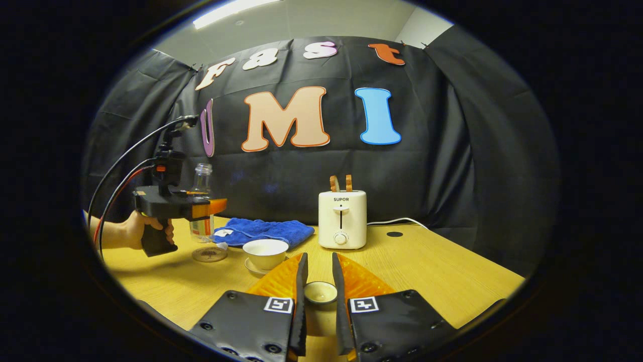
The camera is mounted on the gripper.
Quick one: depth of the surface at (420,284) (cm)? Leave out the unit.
18.6
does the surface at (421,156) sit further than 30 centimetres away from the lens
Yes.
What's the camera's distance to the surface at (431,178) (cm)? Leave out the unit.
54.7
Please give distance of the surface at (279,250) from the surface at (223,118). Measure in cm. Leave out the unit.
75.6
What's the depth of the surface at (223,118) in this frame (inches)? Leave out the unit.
24.7
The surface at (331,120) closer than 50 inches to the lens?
Yes.
